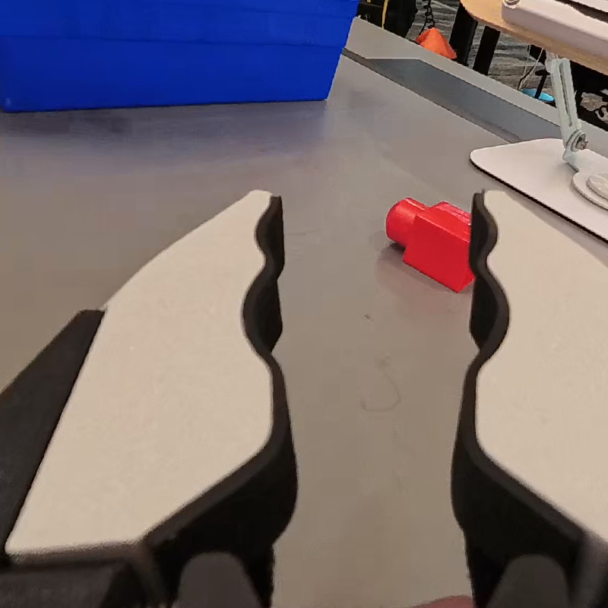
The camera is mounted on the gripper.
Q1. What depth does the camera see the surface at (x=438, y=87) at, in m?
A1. 0.66 m.

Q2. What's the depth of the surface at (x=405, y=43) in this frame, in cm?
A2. 81 cm.

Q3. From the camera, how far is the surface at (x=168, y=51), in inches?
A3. 17 in.

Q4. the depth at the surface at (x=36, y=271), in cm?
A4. 29 cm.

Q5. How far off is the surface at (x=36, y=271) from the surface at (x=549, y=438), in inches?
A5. 10 in.

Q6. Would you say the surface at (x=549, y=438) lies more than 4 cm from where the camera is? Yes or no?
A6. Yes.

